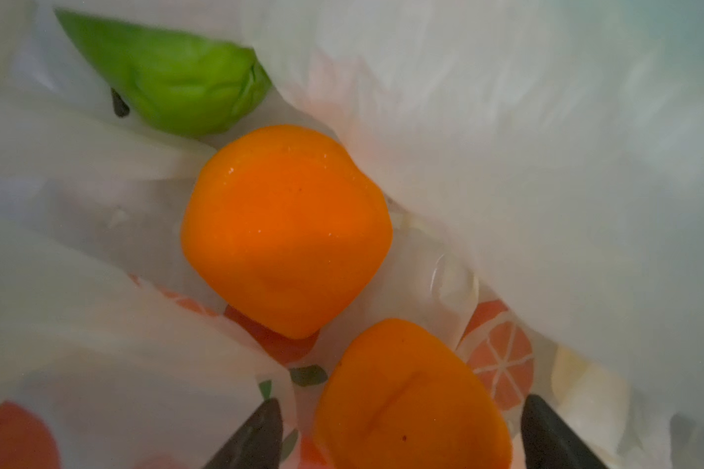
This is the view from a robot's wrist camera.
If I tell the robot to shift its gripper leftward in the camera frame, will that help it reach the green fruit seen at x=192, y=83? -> yes
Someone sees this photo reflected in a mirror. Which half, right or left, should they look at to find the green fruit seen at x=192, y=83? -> right
